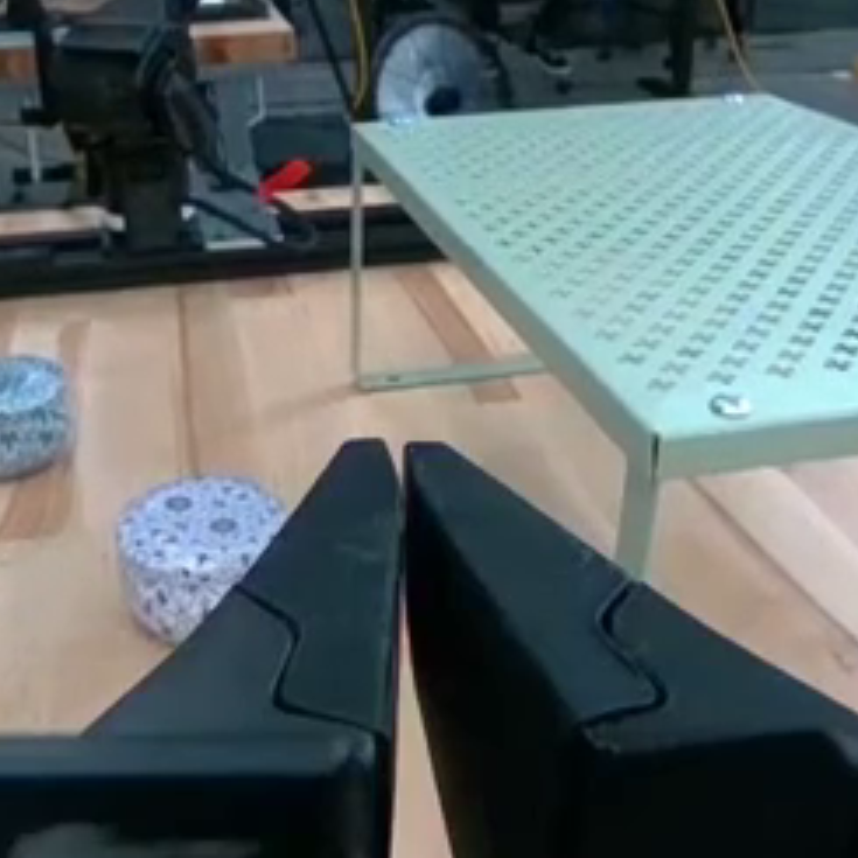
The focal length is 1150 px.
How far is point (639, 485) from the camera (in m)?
0.270
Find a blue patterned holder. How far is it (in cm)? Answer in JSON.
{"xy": [1, 397], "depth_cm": 51.1}
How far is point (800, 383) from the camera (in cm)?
27.8
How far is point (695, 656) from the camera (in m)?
0.067
